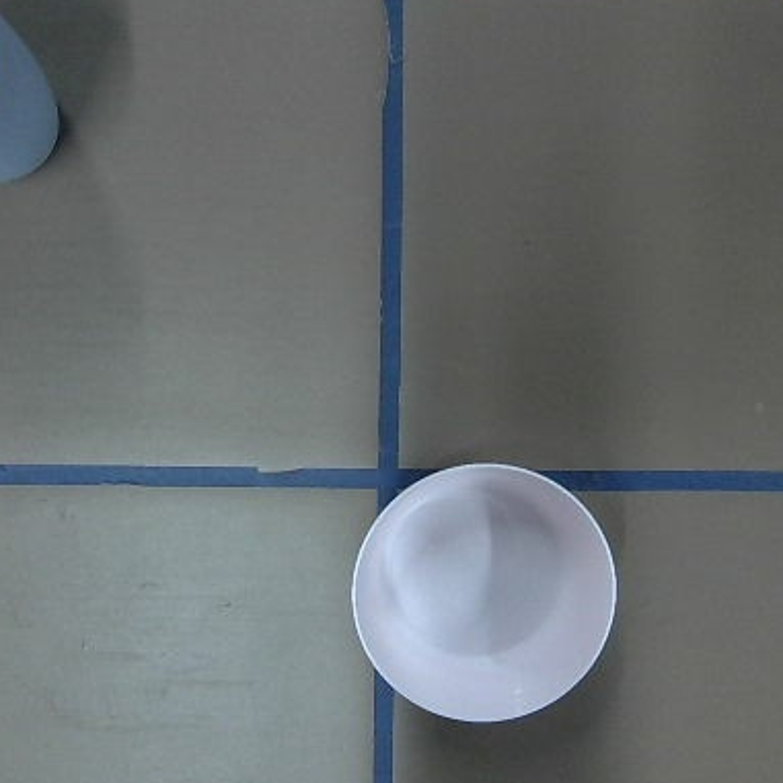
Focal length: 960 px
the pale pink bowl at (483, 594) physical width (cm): 11.9
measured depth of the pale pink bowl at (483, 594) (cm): 47.0
